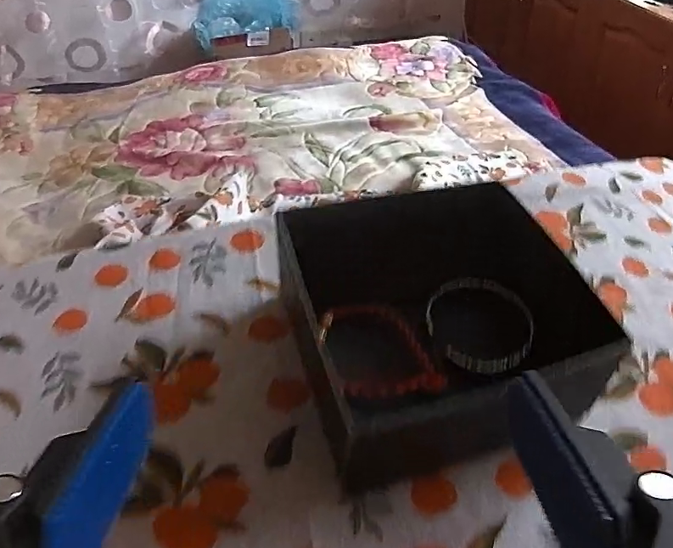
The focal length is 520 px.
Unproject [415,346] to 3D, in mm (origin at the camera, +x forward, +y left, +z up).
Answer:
(253, -39, -36)

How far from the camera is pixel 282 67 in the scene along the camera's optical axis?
1240 millimetres

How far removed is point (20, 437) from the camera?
0.214 meters

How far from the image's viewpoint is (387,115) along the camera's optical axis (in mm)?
1064

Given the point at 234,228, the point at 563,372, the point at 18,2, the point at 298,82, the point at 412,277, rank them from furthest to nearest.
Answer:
the point at 18,2 → the point at 298,82 → the point at 234,228 → the point at 412,277 → the point at 563,372

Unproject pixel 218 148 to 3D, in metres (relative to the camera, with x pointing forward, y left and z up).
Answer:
(0.980, 0.230, 0.243)

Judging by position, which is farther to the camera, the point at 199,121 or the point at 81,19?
the point at 81,19

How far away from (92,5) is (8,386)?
184.4cm

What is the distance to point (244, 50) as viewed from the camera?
165.2 cm

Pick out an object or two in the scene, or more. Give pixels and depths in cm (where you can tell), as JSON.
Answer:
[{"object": "dark banded bracelet", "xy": [481, 336]}, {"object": "red bead bracelet", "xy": [392, 345]}, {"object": "black open box", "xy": [579, 294], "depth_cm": 22.4}, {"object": "floral quilt", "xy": [205, 141], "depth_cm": 100.1}]

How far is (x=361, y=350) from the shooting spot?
0.851ft

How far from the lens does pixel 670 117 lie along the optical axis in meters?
1.241

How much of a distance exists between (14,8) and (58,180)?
45.12 inches

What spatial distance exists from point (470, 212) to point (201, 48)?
183.1 centimetres

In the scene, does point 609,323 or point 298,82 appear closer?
point 609,323

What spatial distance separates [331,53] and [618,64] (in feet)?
2.980

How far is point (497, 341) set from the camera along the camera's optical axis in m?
0.260

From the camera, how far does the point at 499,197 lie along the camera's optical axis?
0.276 metres
